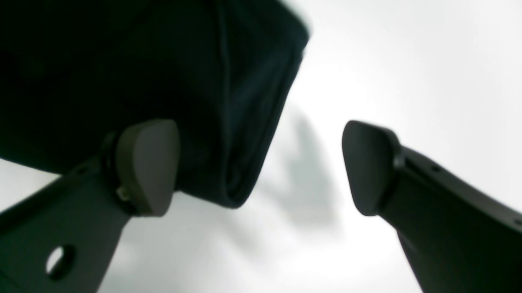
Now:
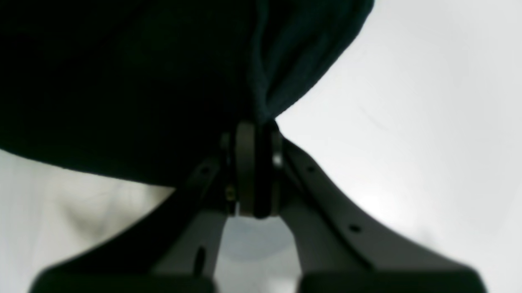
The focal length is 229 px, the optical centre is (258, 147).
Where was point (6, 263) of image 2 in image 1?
out of view
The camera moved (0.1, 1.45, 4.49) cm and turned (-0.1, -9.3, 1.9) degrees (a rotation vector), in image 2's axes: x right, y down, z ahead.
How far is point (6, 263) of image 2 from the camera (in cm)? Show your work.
In image 1: out of view, so can't triangulate
Estimated depth: about 14.8 cm
